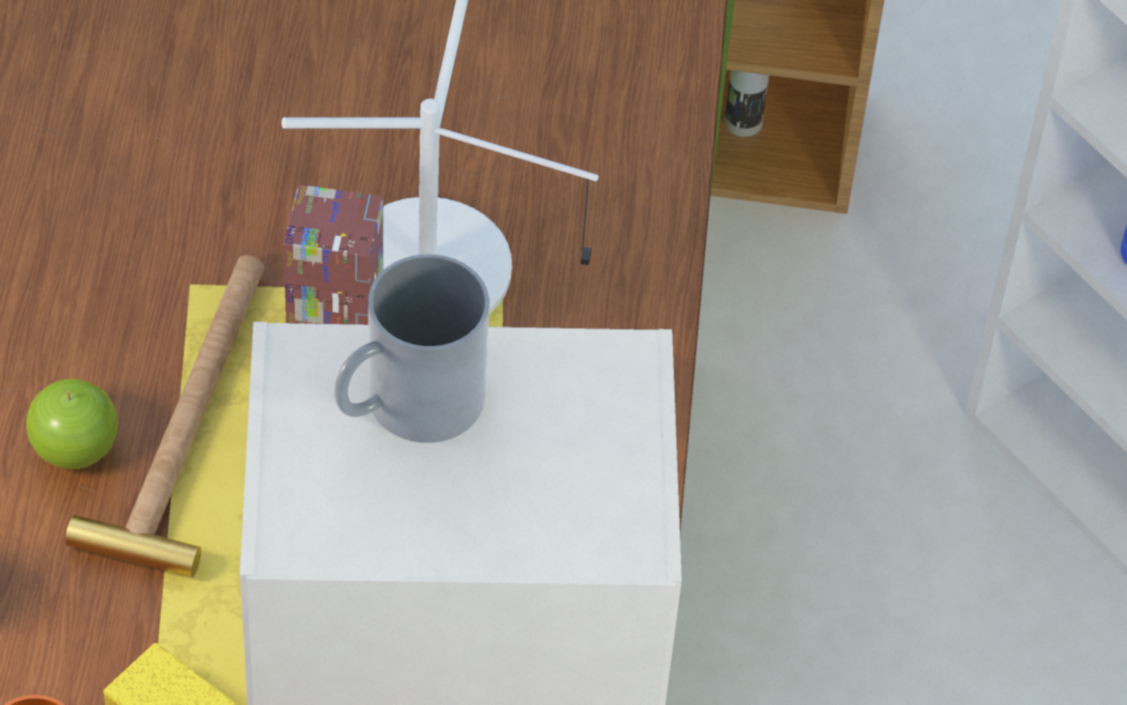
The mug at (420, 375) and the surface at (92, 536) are 0.56 metres apart.
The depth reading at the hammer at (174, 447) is 2.92 metres.
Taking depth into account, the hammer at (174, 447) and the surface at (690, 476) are 1.09 metres apart.
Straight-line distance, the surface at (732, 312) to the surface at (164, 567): 1.31 metres.
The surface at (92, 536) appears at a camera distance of 2.86 metres.
